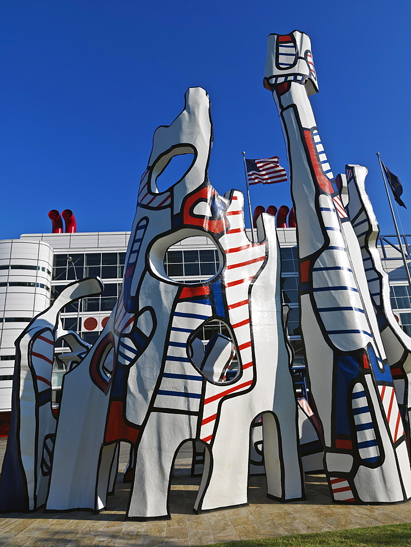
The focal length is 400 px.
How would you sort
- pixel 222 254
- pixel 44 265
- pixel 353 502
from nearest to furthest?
pixel 353 502 < pixel 222 254 < pixel 44 265

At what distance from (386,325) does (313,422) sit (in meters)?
4.03

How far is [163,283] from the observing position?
10867 mm

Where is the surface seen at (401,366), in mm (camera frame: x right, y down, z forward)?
(6352, 2999, 13055)

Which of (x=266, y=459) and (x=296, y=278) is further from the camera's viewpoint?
(x=296, y=278)

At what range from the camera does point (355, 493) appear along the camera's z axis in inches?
377

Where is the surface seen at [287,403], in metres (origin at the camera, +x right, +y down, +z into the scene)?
(2.16, 3.42, 10.63)

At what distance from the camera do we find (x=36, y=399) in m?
11.3

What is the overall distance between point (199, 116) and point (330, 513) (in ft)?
37.0

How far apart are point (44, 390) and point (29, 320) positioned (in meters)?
26.4

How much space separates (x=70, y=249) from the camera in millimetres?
40000

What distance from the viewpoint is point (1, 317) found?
35.3m

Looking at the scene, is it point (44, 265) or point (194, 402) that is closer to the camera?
point (194, 402)

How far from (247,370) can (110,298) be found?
28.9m

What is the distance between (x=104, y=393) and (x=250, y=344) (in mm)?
4192

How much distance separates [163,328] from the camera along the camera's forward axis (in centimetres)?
1034

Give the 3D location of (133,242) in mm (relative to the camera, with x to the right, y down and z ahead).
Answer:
(-2162, -926, 12086)

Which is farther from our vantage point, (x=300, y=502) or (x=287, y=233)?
(x=287, y=233)

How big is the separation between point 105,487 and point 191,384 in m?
3.69

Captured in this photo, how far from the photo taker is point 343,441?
985 centimetres

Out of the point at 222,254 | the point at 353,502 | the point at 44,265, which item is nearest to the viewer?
the point at 353,502

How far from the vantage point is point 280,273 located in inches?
480

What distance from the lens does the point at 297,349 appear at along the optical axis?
3462cm
